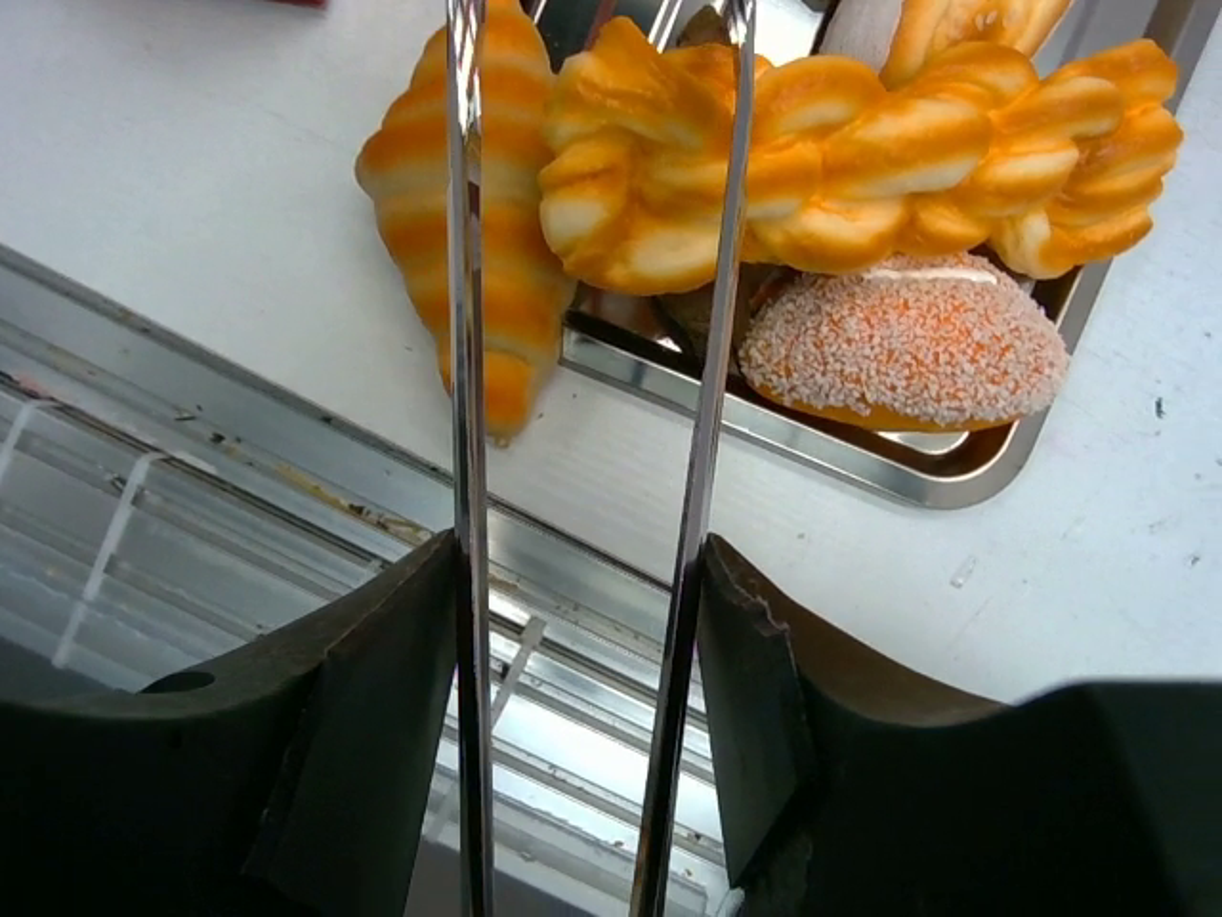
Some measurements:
**Is the width of the pinkish sprinkled roll near (904,344) larger than 0.1 m? (Y/N)**
N

**In the image, to move the braided loaf near (841,163) to the silver tray near (898,478), is the direction down or up?**
down

**When the braided loaf near (841,163) is moved to the croissant near (487,230), does it go right or left in the photo?**
left

**If the robot picked up the silver tray near (898,478), which horizontal direction would it need to carry it to reach the croissant near (487,230)?**
left

**where is the pinkish sprinkled roll near (904,344) relative to the croissant near (487,230) in camera left/right, up/down, forward/back terms?**
right: 0.133 m, down: 0.036 m, forward: 0.003 m

